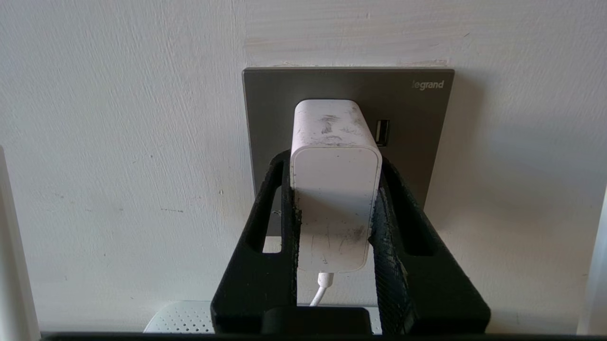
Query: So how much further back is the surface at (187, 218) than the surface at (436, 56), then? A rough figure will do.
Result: 46 millimetres
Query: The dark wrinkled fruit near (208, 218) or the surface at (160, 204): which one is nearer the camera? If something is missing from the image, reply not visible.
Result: not visible
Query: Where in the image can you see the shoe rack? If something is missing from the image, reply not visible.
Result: not visible
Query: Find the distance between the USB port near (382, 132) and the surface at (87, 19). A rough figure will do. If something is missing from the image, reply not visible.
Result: 139 millimetres
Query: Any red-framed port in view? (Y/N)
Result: N
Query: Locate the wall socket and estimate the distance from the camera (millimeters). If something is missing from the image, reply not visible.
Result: (417, 123), 141 millimetres
